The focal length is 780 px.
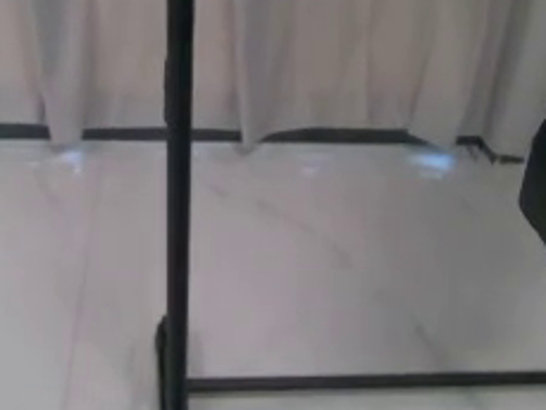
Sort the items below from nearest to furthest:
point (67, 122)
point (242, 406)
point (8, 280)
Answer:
point (242, 406), point (8, 280), point (67, 122)

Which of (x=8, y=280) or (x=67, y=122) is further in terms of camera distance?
(x=67, y=122)

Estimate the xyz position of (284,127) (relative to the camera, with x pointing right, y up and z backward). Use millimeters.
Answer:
(21, 166, -1674)

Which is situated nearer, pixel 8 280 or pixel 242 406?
pixel 242 406

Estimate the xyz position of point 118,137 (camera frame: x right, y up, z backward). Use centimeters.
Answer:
(-32.4, 14.1, -158.8)

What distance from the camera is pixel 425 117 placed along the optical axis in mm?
1681

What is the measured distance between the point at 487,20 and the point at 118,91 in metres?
0.751

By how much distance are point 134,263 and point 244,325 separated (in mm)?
223

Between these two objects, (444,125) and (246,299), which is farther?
(444,125)

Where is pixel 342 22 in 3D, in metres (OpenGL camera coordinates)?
(0.135, 0.368, -1.579)

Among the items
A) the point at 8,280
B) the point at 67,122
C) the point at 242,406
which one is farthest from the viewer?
the point at 67,122

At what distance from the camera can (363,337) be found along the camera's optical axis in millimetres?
1212

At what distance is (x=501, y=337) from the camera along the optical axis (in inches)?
49.07

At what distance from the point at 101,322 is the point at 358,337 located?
38.9 centimetres

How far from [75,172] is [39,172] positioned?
0.225 ft

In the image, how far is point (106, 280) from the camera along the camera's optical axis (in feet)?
4.079

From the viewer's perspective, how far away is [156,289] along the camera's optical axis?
4.057 ft

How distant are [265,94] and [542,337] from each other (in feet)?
2.293

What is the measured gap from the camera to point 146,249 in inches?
51.99

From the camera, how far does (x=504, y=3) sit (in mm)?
1551

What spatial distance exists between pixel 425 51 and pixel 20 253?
0.911 metres

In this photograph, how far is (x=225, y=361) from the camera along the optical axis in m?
1.136

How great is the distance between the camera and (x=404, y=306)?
4.203 feet
